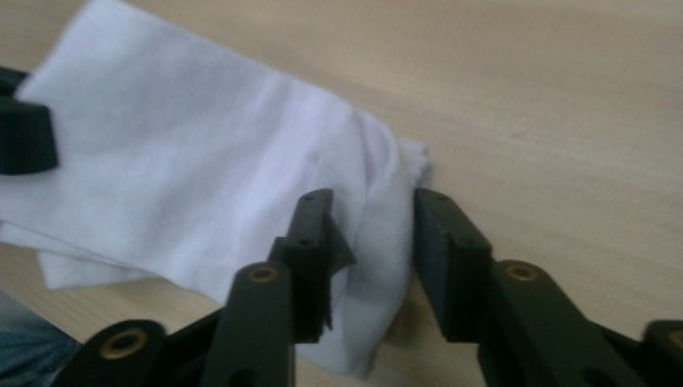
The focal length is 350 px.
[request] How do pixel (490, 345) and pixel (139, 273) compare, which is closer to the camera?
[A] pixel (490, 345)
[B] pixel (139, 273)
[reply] A
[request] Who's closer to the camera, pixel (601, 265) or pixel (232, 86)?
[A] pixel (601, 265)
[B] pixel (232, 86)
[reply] A
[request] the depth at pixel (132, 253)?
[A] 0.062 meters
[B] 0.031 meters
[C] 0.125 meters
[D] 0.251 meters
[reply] C
